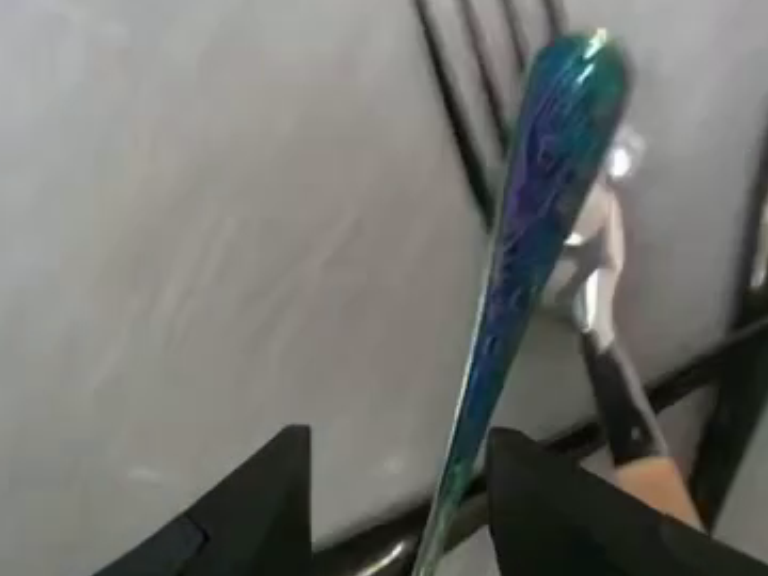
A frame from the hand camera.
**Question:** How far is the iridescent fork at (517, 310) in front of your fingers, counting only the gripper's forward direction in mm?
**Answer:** Around 24 millimeters forward.

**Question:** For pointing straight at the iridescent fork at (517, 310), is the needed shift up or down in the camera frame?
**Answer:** I'd say up.

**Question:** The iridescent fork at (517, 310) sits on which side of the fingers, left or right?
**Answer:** The answer is right.

